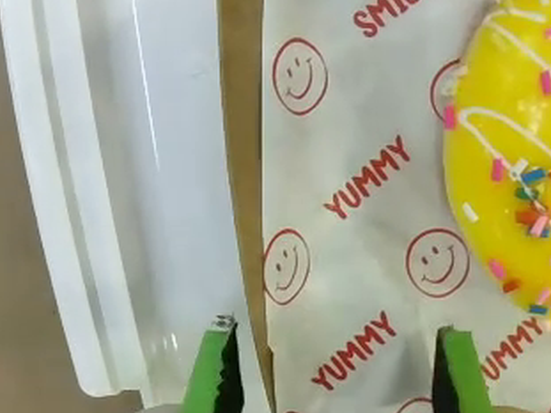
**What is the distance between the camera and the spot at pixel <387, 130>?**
15.5 centimetres

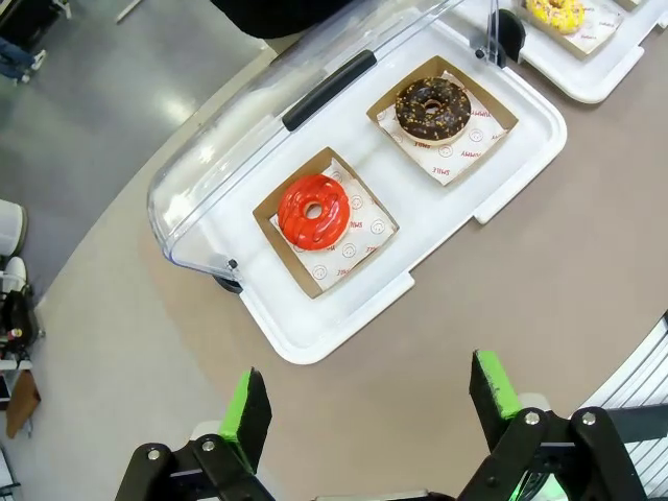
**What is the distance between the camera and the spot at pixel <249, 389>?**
13.8 centimetres

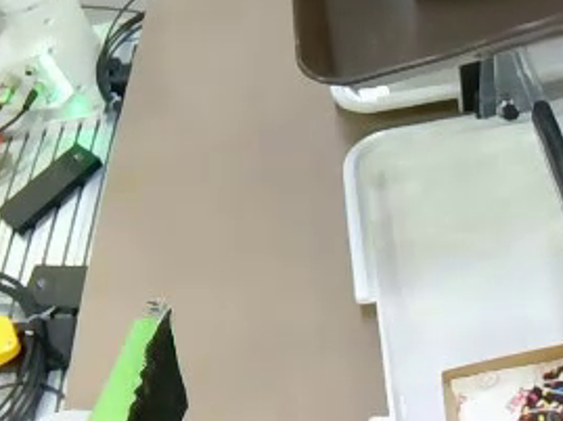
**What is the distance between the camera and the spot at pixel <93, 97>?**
109.7 centimetres

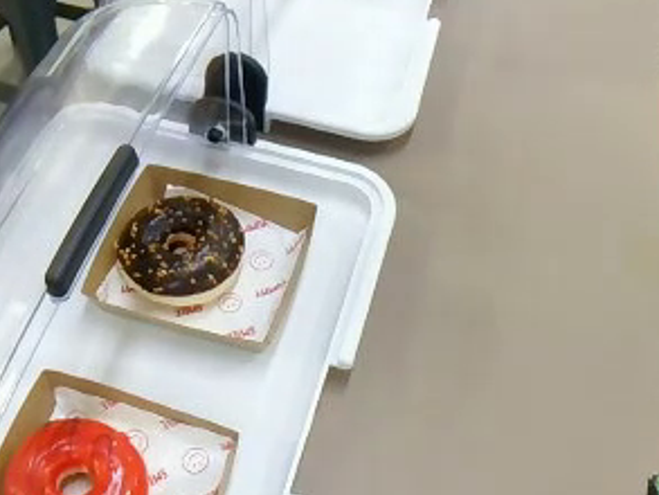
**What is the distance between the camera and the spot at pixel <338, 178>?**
65.1 centimetres

